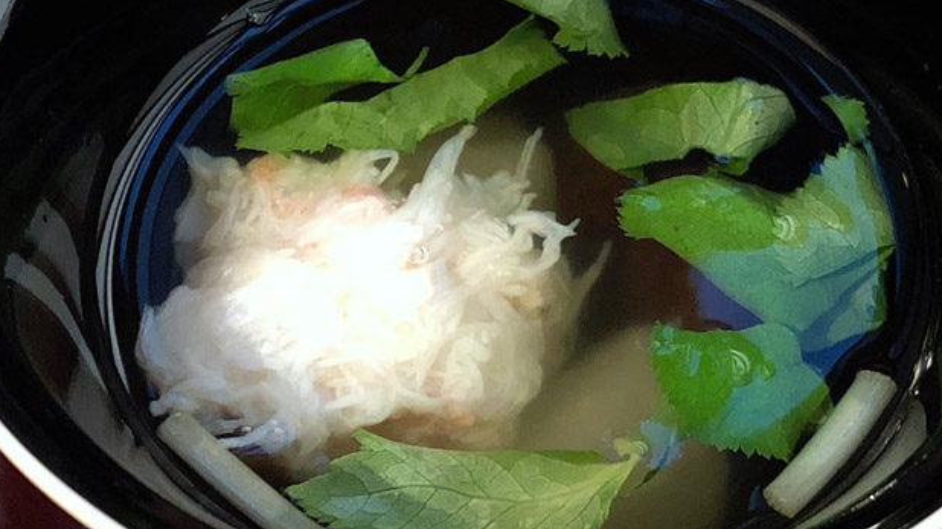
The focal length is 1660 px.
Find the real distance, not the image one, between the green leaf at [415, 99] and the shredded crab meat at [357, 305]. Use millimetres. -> 25 millimetres
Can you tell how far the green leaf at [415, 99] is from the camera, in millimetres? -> 171 millimetres
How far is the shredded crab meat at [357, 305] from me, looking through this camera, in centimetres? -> 16 centimetres
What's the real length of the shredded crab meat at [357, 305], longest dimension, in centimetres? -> 4 centimetres
